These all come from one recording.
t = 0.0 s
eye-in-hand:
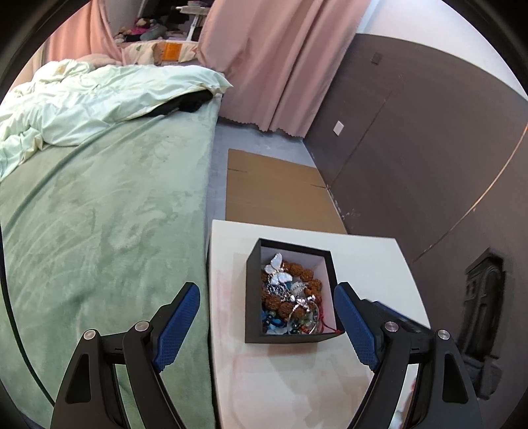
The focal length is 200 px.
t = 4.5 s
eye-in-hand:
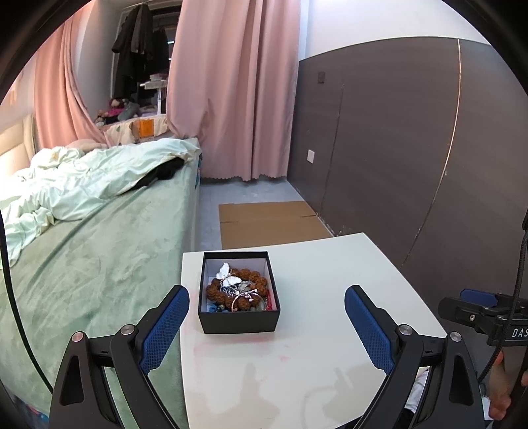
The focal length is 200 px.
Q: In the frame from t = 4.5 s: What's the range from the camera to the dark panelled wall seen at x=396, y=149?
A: About 69.2 centimeters.
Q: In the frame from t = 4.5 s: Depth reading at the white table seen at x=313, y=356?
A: About 24.2 centimeters.
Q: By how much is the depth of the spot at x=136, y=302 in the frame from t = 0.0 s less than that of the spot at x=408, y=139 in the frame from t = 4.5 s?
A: 41.2 centimeters.
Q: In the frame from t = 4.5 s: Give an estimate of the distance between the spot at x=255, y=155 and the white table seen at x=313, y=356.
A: About 164.0 centimeters.
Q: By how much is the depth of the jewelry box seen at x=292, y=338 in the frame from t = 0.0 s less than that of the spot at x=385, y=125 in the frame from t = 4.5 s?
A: 52.2 centimeters.
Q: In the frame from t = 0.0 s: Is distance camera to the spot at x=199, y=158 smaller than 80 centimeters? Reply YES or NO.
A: YES.
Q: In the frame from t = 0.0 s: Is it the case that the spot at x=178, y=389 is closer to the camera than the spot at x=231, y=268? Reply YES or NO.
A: YES.
